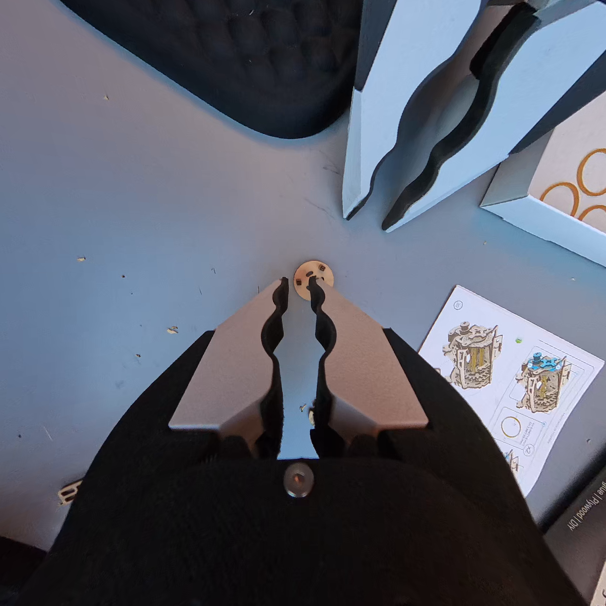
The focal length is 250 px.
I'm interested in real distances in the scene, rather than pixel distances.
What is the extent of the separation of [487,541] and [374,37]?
136 millimetres

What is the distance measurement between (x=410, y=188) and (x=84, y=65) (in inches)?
7.20

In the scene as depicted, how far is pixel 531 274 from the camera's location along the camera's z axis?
177 mm

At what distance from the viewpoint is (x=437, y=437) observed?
2.41 inches

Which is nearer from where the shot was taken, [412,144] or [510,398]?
[412,144]

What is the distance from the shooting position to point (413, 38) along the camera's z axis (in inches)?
3.31

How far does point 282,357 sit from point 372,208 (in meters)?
0.114

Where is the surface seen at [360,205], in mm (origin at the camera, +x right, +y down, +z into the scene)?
(31, -53, 138)

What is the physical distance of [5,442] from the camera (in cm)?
16.9

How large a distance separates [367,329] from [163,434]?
0.233 ft

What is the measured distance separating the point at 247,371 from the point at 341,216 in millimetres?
118

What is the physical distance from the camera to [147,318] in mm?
162

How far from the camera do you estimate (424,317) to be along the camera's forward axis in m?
0.177

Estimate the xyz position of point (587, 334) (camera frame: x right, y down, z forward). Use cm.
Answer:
(21.3, 2.4, 19.1)

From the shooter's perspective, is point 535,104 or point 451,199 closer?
point 535,104

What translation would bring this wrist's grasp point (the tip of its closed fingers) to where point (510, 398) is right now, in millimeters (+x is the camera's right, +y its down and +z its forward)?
(161, 86, 42)

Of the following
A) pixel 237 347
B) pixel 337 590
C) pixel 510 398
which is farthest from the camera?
pixel 510 398

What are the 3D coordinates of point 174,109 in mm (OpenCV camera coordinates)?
(-71, -107, 140)

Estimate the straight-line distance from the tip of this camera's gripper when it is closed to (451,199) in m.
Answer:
0.111

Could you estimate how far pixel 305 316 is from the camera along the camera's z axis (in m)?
0.170

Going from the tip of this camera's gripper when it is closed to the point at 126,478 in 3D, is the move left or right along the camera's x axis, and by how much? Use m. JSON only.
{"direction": "left", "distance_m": 0.036}

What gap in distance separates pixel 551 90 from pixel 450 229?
0.269ft

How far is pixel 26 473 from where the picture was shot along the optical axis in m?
0.175

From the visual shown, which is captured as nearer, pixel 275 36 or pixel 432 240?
pixel 275 36

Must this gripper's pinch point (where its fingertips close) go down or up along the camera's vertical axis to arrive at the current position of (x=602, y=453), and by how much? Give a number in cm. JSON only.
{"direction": "down", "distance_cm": 13.9}

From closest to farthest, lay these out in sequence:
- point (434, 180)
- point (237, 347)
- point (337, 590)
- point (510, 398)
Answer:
point (337, 590)
point (237, 347)
point (434, 180)
point (510, 398)

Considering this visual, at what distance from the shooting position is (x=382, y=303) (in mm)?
173
